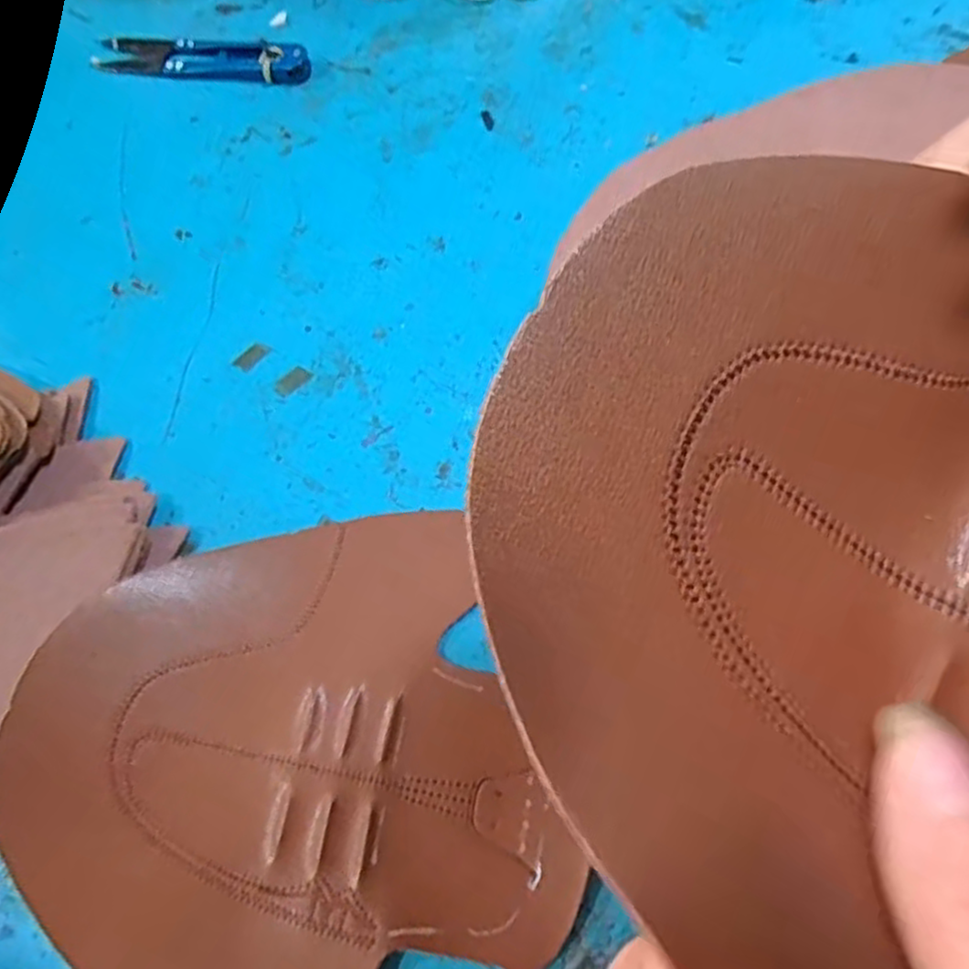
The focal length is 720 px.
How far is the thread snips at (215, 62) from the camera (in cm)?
35.1
